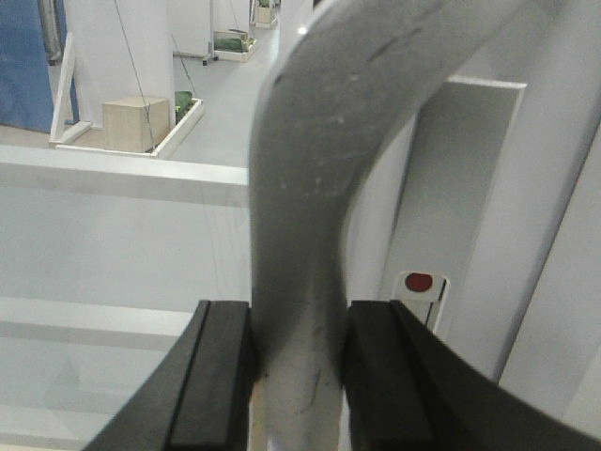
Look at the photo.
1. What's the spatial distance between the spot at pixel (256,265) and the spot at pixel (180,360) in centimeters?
Between the spot at pixel (256,265) and the spot at pixel (180,360), the distance is 2.3 cm.
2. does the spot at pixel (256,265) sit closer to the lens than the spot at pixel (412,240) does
yes
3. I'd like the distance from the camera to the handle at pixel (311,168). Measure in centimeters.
From where the picture was taken, the handle at pixel (311,168) is about 7.6 cm away.
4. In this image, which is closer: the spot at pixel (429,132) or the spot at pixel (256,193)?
Comparing the spot at pixel (429,132) and the spot at pixel (256,193), the smaller distance from the camera belongs to the spot at pixel (256,193).
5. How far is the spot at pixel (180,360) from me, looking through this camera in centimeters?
Relative to the camera, the spot at pixel (180,360) sits at a depth of 8.9 cm.
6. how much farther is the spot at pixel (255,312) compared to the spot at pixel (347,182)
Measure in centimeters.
The additional distance from the camera to the spot at pixel (255,312), beyond the spot at pixel (347,182), is 2.4 cm.
